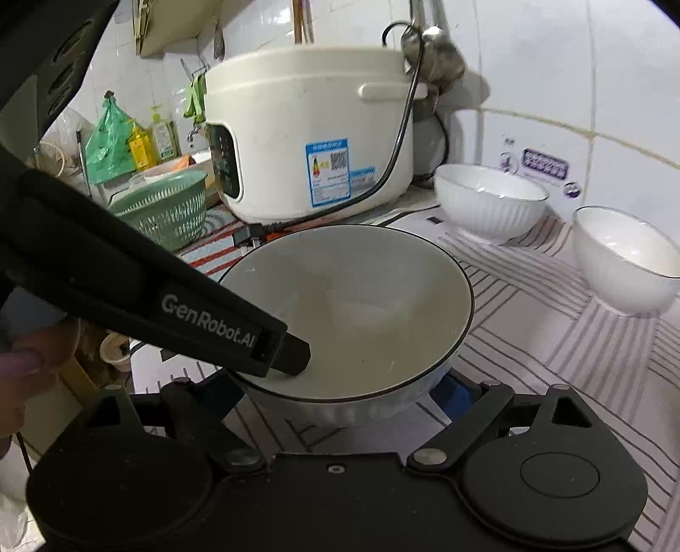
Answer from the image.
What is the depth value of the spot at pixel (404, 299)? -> 0.165 meters.
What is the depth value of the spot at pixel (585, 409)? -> 0.065 meters.
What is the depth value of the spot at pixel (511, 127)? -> 0.305 meters.
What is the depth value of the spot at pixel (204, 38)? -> 0.920 meters.
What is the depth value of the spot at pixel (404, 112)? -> 0.318 meters.
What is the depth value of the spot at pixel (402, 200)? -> 0.396 meters.
